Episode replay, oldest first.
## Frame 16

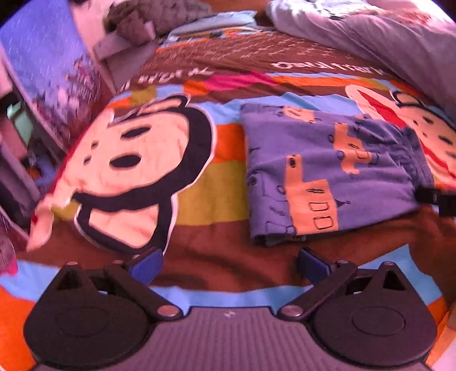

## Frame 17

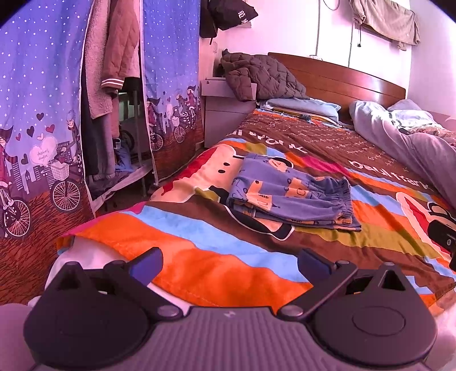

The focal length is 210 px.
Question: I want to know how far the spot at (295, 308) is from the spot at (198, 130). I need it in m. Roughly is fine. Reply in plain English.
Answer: The distance is about 1.40 metres.

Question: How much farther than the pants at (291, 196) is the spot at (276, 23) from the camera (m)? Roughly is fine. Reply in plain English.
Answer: 1.16 metres more distance.

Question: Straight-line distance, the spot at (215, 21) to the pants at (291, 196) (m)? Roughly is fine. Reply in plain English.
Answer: ~1.43 metres

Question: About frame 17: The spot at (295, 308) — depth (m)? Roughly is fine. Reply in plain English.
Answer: About 0.06 metres.

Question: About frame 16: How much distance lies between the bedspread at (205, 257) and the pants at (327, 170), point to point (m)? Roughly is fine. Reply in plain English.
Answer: That's roughly 0.13 metres.

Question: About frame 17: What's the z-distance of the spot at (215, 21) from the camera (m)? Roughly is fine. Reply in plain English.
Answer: The depth is 1.08 metres.

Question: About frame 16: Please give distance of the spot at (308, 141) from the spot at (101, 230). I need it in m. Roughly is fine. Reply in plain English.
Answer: About 0.22 metres, straight-line.

